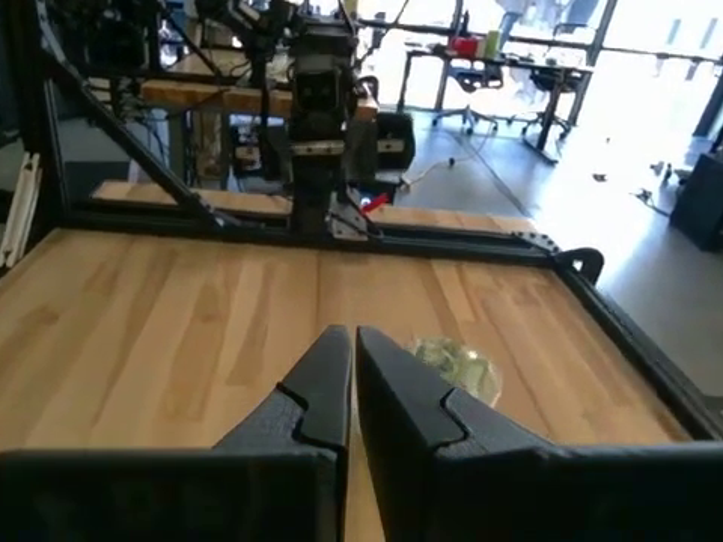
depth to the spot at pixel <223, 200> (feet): 2.6
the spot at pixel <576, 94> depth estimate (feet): 14.9
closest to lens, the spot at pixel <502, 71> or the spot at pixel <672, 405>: spot at pixel <672, 405>
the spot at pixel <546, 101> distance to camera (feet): 15.0
